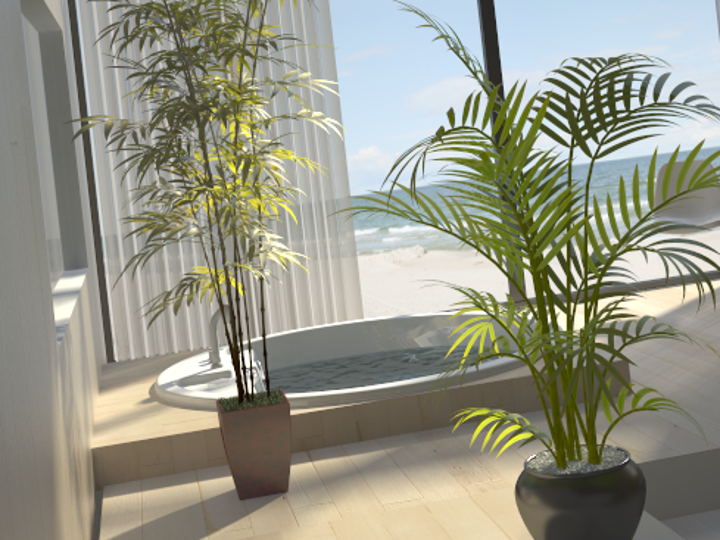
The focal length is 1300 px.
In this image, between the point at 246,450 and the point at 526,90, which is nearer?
the point at 246,450

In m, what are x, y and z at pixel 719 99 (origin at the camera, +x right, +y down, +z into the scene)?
(4.73, -2.23, 16.76)

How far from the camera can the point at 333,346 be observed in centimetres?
597

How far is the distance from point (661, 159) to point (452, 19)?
3332 millimetres

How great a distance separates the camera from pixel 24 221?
2.70 m

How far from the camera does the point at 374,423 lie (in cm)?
445

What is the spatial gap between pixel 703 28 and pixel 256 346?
12418 millimetres

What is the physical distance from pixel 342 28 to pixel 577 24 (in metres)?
3.11

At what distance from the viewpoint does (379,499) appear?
12.4ft

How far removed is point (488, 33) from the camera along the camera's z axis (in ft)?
21.7

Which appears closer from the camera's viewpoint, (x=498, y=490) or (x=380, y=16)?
(x=498, y=490)

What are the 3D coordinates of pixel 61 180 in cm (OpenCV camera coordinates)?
(-112, -34, 502)

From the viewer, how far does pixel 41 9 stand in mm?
4492

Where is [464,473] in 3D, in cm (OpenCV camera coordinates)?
(31, 59, 391)

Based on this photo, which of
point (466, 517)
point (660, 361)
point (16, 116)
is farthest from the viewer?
point (660, 361)

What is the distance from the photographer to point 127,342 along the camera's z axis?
6.33 metres

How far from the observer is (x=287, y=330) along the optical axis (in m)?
6.52

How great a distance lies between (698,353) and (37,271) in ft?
9.94

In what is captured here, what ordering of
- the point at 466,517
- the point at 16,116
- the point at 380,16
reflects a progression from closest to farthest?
the point at 16,116 < the point at 466,517 < the point at 380,16

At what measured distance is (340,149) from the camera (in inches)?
253

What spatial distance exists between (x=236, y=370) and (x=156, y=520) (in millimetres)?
465

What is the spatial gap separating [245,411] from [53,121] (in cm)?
163

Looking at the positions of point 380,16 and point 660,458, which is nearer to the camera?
point 660,458
